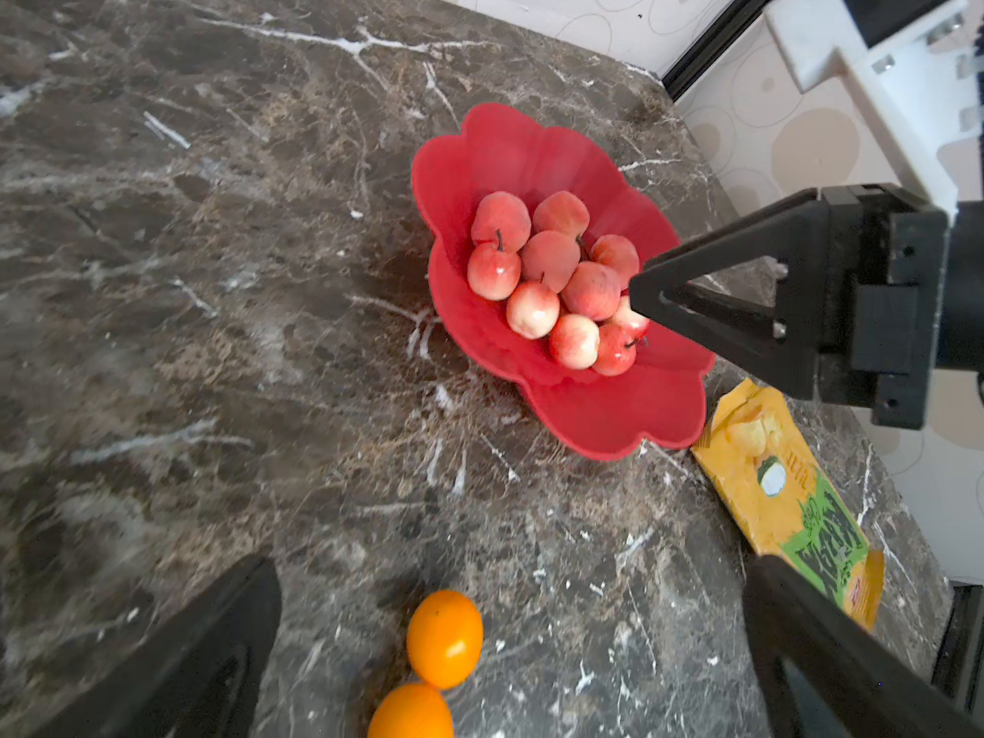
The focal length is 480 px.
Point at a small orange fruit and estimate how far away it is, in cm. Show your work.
Pixel: (447, 621)
Edges: (410, 621), (479, 656)
Span in pixels = √((479 - 410)² + (656 - 621)²) = 77 px
Physical span ≈ 3.2 cm
Depth = focal length × physical span / span in pixels = 480 × 3.2 / 77 = 19.9 cm
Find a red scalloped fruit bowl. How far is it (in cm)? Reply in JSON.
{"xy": [527, 160], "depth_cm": 37.6}
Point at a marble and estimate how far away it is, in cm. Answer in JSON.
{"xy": [154, 375], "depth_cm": 20.7}
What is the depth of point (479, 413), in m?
0.288
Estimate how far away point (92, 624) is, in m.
0.165
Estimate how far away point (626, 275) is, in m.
0.369
